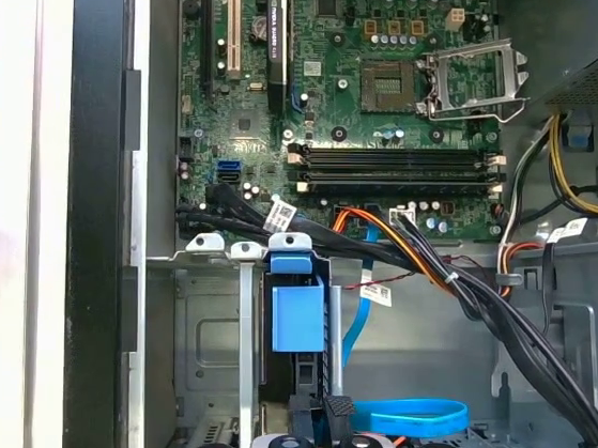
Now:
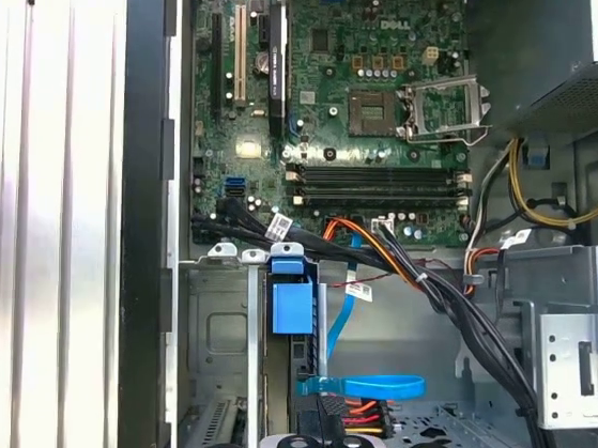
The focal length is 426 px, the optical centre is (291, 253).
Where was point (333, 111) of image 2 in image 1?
[342, 84]
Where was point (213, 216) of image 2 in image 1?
[203, 206]
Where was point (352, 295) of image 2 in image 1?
[368, 299]
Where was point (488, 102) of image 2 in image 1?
[525, 70]
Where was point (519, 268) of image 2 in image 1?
[568, 266]
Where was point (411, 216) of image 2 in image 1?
[434, 205]
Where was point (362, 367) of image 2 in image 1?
[377, 381]
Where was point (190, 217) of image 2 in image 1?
[176, 207]
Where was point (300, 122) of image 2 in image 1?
[304, 96]
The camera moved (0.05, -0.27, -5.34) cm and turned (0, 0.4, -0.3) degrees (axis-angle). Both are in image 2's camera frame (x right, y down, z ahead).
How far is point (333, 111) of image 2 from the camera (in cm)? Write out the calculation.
In image 1: (342, 84)
Lens distortion: small
With the camera's turn undone = (342, 84) rotated by (0, -0.4, 0.3) degrees = (340, 84)
Disparity in y = 84 - 111 = -27 px
Pixels from centre = 84 - 253 = -169 px
Depth = (focal length × move down - pixels from centre × move ahead) / disparity = (426 × (-0.27) - (-169) × (-5.34)) / (-27) = (-115.02 - 902.46) / (-27) = -1017.48 / (-27) = 37.7 cm
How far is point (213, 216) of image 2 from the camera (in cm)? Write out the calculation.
In image 1: (203, 206)
Lens distortion: small
With the camera's turn undone = (203, 206) rotated by (0, -0.4, 0.3) degrees = (200, 205)
Disparity in x = 200 - 213 = -13 px
Pixels from centre = 200 - 291 = -91 px
Depth = (focal length × move right - pixels from centre × move ahead) / disparity = (426 × 0.05 - (-91) × (-5.34)) / (-13) = (21.3 - 485.94) / (-13) = -464.64 / (-13) = 35.7 cm
